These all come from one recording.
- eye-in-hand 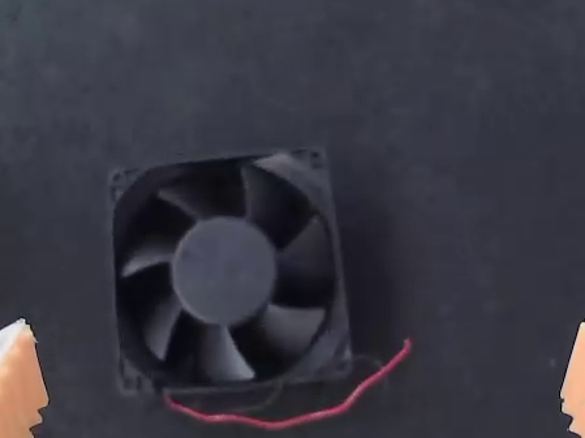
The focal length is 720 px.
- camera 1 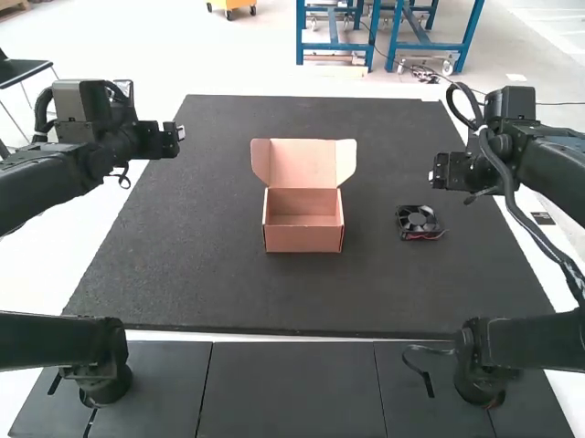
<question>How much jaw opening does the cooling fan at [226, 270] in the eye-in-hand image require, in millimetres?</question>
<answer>Best guess: 91 mm.</answer>
